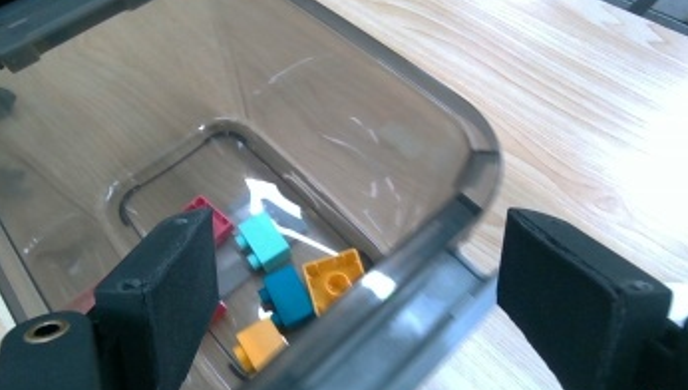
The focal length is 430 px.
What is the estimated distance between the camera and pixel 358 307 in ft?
0.418

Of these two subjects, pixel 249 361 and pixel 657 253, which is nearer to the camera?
pixel 249 361

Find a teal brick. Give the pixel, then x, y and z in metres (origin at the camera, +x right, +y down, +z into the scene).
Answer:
[263,241], at (-0.049, 0.028, 0.258)

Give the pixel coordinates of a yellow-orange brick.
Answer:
(333,277)

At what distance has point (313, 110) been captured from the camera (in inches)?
10.10

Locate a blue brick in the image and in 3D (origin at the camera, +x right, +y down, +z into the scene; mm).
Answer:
[289, 295], at (-31, 56, 240)

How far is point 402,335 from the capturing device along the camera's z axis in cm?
14.5

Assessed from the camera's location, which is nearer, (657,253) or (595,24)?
(657,253)

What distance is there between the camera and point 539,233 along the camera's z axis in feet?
0.288

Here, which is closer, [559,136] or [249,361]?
[249,361]

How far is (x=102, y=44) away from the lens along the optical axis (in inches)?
10.00

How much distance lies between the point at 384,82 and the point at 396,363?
112mm

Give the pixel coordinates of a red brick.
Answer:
[221,229]

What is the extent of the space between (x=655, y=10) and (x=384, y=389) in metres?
1.684

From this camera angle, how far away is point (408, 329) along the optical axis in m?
0.146

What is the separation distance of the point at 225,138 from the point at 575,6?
12.82 inches

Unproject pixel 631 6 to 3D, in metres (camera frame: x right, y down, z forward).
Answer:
(0.891, -0.583, 1.398)

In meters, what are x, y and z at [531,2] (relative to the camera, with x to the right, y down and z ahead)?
(0.168, -0.172, 0.399)

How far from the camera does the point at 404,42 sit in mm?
377

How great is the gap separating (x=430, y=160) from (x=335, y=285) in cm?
9.2

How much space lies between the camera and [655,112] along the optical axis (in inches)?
12.90
